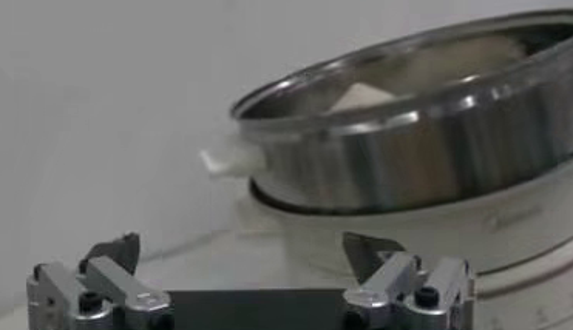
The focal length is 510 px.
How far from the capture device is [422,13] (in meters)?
0.766

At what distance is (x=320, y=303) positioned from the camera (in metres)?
0.180

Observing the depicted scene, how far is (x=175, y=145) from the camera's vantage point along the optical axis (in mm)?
719

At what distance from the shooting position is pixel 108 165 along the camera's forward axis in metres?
0.701

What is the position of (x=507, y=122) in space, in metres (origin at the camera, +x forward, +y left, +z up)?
(0.323, -0.131, 0.026)

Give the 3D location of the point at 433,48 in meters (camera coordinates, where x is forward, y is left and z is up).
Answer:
(0.562, -0.155, 0.126)

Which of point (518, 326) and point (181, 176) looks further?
point (181, 176)

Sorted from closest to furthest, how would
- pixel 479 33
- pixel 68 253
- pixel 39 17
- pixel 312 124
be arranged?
pixel 312 124, pixel 479 33, pixel 39 17, pixel 68 253

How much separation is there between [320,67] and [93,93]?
1.055 feet

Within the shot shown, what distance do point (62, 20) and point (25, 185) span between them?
0.237 metres

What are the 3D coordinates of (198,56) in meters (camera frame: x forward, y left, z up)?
(0.696, 0.125, 0.153)

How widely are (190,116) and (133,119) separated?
81 millimetres

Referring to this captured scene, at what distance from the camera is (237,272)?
2.151 feet

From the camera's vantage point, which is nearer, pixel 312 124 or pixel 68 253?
pixel 312 124

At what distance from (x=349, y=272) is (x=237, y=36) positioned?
428mm

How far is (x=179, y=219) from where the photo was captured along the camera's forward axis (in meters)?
0.748

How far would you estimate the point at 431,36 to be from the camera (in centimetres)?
56.2

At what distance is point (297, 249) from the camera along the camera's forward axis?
409 millimetres

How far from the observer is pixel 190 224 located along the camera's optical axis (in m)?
0.755

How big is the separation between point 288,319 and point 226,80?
1.898ft

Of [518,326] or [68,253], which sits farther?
[68,253]

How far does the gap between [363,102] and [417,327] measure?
35.4 centimetres

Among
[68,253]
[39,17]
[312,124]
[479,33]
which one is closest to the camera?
[312,124]
